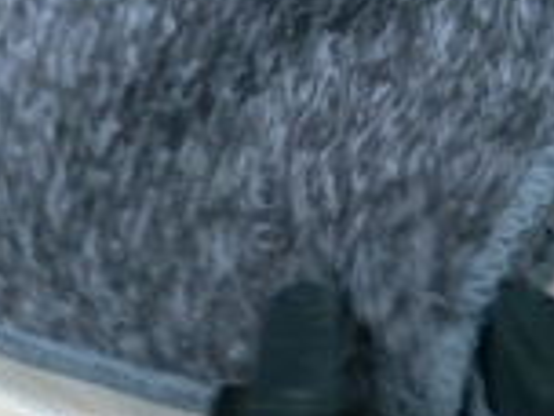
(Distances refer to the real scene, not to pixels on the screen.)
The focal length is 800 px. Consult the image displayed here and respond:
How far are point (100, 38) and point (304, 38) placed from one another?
0.03 meters

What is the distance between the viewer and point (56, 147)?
4.39 inches

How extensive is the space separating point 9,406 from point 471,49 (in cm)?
8.9

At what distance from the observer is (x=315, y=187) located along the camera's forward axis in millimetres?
101

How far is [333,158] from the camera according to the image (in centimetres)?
10.3

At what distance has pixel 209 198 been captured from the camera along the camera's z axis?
106 millimetres

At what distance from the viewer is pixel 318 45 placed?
115 mm

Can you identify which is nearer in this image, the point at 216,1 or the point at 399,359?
the point at 399,359

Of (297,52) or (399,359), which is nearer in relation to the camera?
(399,359)

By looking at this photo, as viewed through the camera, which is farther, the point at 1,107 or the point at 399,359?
the point at 1,107

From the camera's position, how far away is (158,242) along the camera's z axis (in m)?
0.10

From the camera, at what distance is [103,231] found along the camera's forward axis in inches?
4.23

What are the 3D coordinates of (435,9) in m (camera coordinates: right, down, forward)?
(0.023, -0.028, 0.114)

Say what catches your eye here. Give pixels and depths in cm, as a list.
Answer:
- grey cloth [246, 89]: 11.3 cm

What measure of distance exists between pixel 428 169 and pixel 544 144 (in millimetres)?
19

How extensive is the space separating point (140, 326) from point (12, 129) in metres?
0.03

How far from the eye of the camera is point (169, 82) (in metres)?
0.11

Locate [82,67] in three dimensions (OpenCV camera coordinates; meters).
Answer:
(-0.027, -0.019, 0.115)
